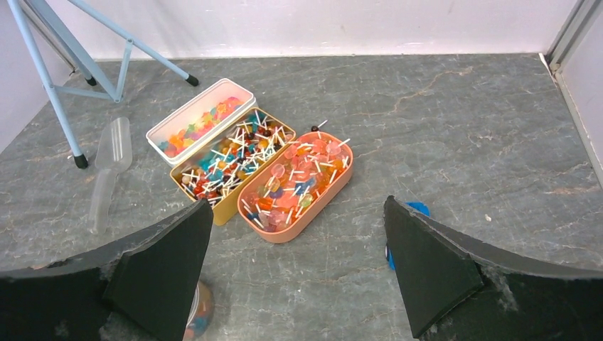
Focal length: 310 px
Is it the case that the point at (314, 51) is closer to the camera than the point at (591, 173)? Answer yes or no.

No

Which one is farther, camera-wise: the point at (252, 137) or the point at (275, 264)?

point at (252, 137)

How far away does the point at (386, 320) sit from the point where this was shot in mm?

369

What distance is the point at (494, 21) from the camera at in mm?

590

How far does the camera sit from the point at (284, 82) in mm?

656

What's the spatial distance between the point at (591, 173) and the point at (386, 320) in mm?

366

